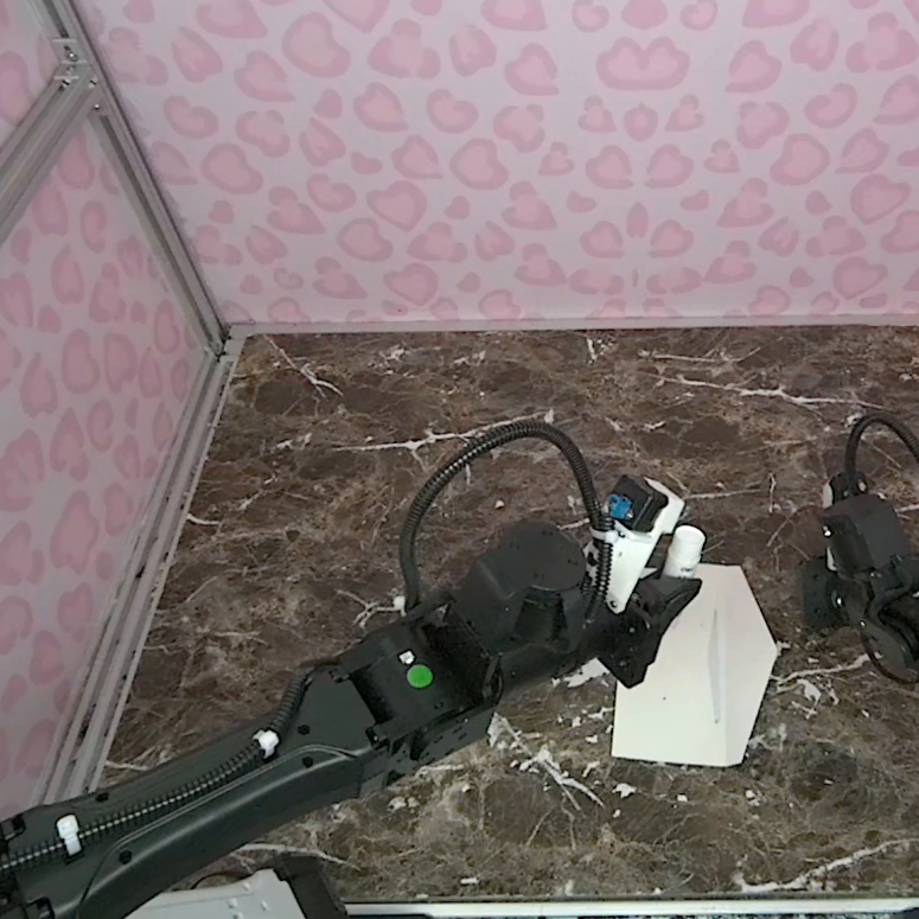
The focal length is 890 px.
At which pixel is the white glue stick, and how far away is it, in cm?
(688, 547), 69.0 cm
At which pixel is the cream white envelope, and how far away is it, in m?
(699, 696), 0.895 m
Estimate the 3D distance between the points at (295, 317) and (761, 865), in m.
0.917
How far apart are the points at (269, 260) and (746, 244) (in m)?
0.636
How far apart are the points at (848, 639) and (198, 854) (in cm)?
67.6
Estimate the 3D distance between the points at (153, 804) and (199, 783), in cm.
2.2
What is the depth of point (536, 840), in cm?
81.6
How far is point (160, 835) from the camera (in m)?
0.441
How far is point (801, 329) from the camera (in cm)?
123.5
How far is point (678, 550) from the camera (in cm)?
69.4
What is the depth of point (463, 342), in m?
1.220
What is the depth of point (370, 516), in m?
1.044
